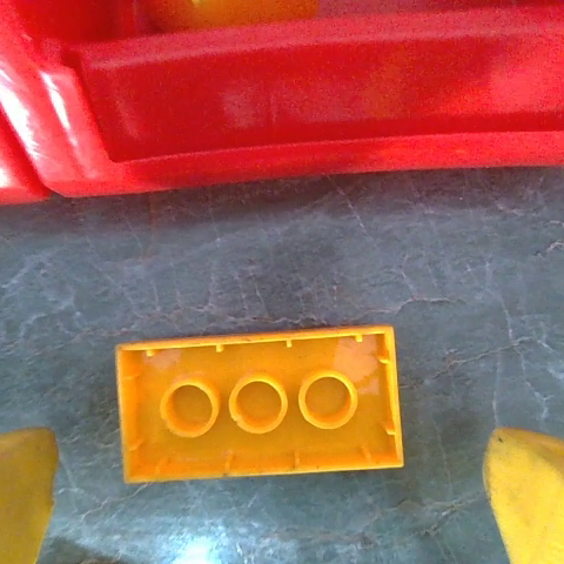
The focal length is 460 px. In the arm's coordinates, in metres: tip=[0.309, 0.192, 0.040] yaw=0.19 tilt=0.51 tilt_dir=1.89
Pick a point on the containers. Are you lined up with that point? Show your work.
Containers: at (336, 82)
Going straight down, the gripper lands at: (276, 430)
Offset right in the picture ~ 0.012 m
Offset up in the picture ~ 0.068 m
Picture right, in the arm's axes = (cos(yaw), sin(yaw)) = (cos(0.19), sin(0.19)) = (0.982, 0.189)
Picture up, in the arm's axes = (-sin(yaw), cos(yaw)) = (-0.189, 0.982)
Move = offset right * picture right + offset up * picture up = 0.012 * (0.982, 0.189) + 0.068 * (-0.189, 0.982) = (-0.001, 0.069) m
New position = tip + move = (0.309, 0.192) + (-0.001, 0.069) = (0.308, 0.261) m
Distance to move = sqrt((-0.001)**2 + 0.069**2) = 0.069 m
Lined up (within 0.02 m)? 0.069 >= 0.02, so no
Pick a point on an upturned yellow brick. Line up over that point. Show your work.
Upturned yellow brick: at (260, 403)
Going straight down, the gripper lands at: (276, 430)
Offset right in the picture ~ -0.004 m
Offset up in the picture ~ 0.006 m
Picture right, in the arm's axes = (cos(yaw), sin(yaw)) = (cos(0.19), sin(0.19)) = (0.982, 0.189)
Picture up, in the arm's axes = (-sin(yaw), cos(yaw)) = (-0.189, 0.982)
Move = offset right * picture right + offset up * picture up = -0.004 * (0.982, 0.189) + 0.006 * (-0.189, 0.982) = (-0.005, 0.005) m
New position = tip + move = (0.309, 0.192) + (-0.005, 0.005) = (0.304, 0.197) m
Distance to move = sqrt((-0.005)**2 + 0.005**2) = 0.007 m
Lined up to begin with (within 0.02 m)? 0.007 < 0.02, so yes
